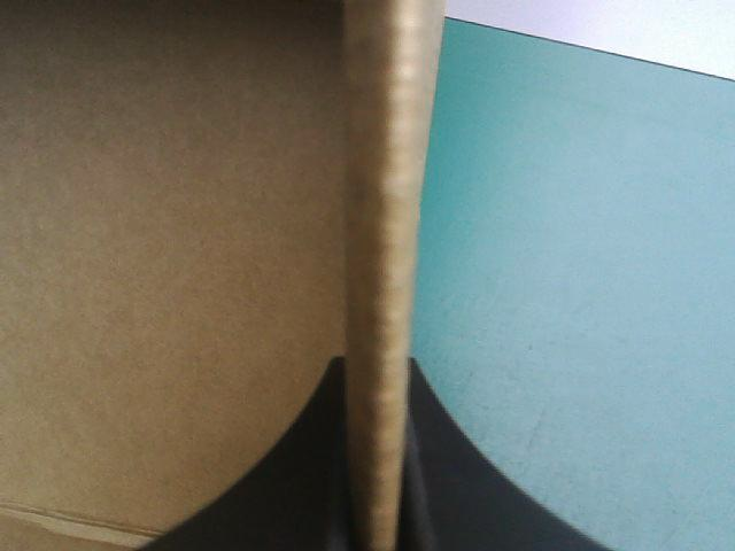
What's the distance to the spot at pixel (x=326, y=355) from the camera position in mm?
173 mm.
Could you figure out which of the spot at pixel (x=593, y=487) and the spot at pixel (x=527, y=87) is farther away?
The spot at pixel (x=527, y=87).
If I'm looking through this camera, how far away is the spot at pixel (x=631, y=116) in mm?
421 mm.
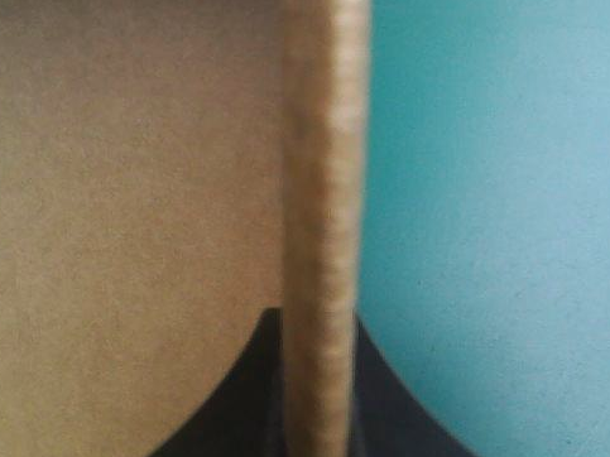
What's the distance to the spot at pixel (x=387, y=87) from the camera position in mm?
432 mm.
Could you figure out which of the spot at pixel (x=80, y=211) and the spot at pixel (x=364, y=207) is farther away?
The spot at pixel (x=364, y=207).
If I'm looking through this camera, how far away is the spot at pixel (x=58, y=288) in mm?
179 mm.
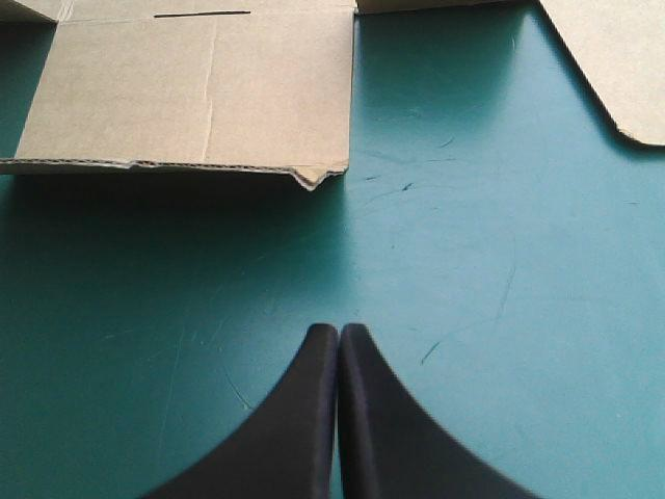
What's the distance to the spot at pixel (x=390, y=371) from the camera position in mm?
96 mm.
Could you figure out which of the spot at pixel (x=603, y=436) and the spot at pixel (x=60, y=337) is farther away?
The spot at pixel (x=60, y=337).
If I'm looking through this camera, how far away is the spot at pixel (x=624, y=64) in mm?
270 mm.
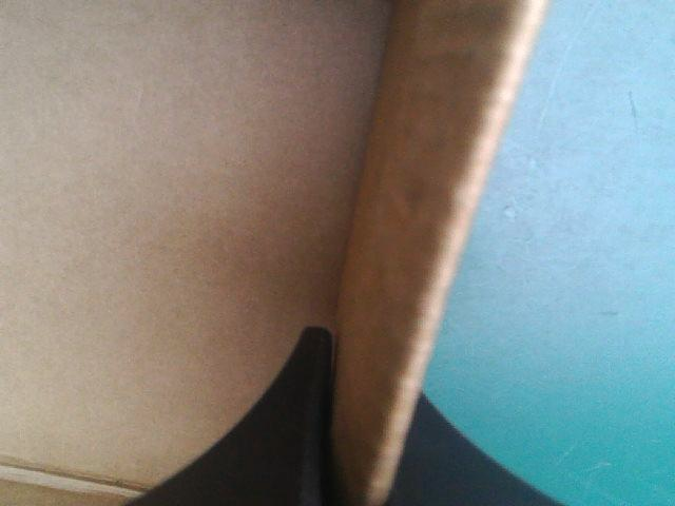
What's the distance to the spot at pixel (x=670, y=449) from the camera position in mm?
174 mm.
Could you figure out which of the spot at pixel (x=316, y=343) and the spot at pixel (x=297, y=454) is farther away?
The spot at pixel (x=316, y=343).
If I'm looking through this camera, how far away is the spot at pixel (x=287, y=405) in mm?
84 mm.
